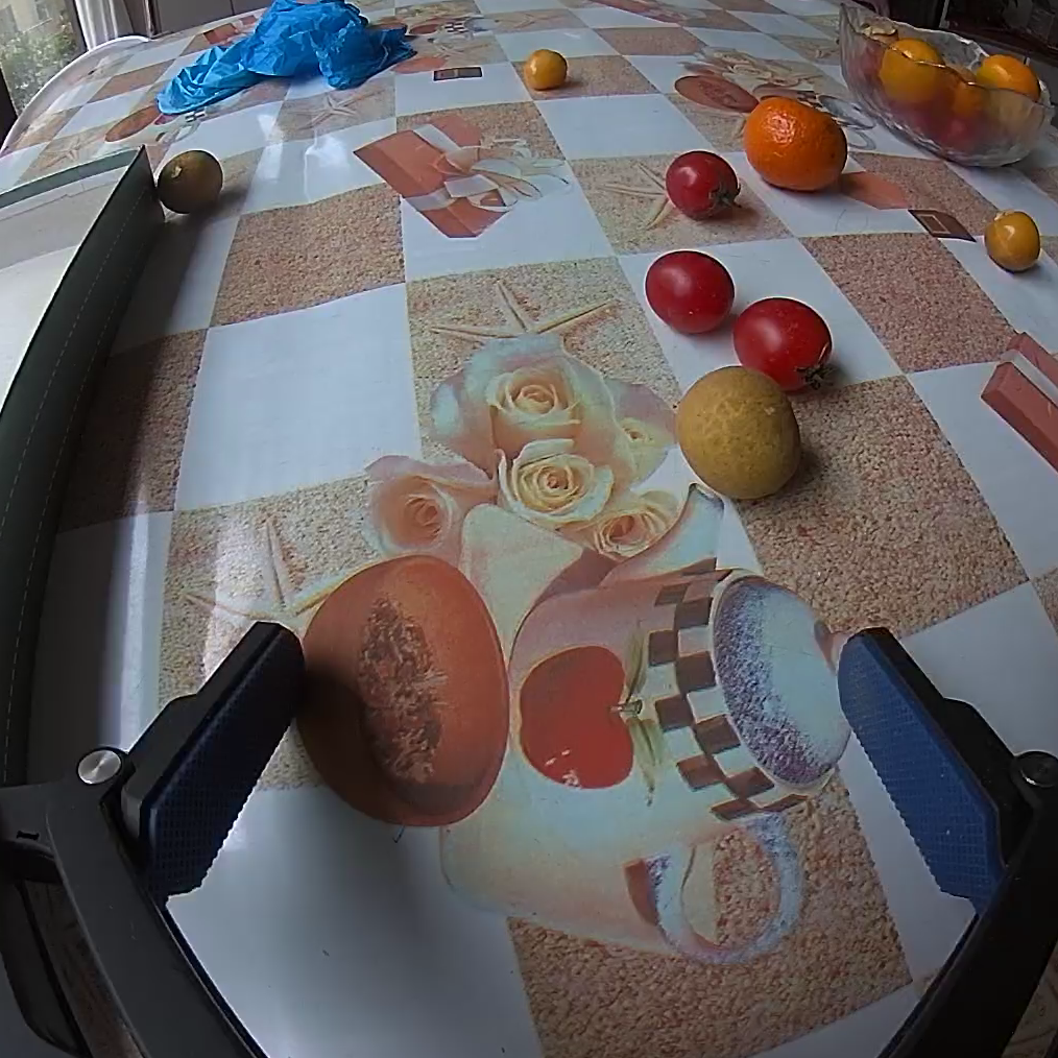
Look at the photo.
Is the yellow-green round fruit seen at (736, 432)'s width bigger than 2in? nope
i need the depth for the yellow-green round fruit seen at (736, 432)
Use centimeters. 12.2cm
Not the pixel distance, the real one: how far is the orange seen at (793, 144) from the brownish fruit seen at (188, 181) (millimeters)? 223mm
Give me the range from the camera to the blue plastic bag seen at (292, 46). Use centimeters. 28.3cm
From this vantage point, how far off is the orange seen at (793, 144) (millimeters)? 198mm
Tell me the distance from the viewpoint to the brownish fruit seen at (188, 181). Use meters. 0.199m
